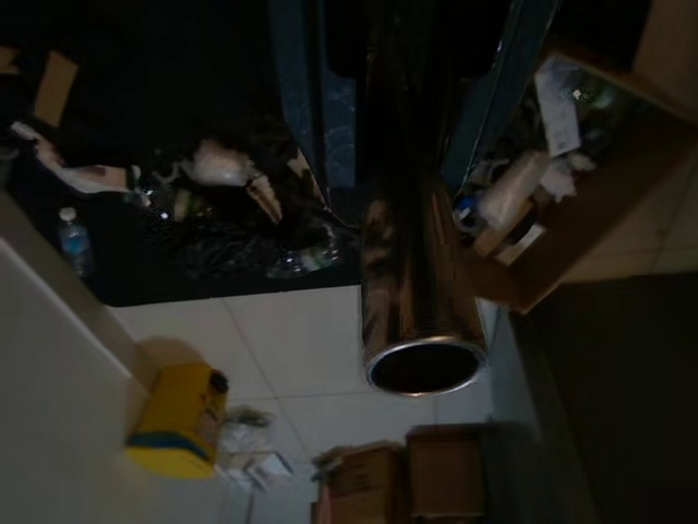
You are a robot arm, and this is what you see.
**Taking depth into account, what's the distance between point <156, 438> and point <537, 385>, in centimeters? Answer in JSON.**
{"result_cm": 86.9}

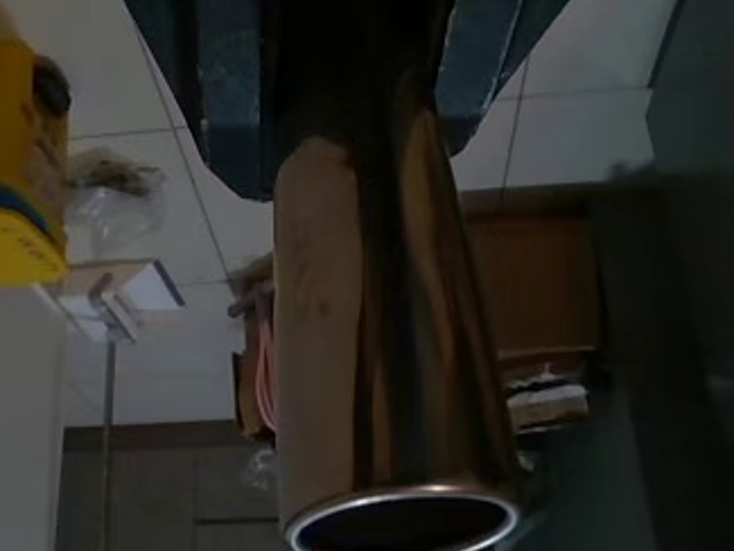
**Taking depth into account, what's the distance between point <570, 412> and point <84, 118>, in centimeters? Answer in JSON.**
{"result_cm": 82.5}

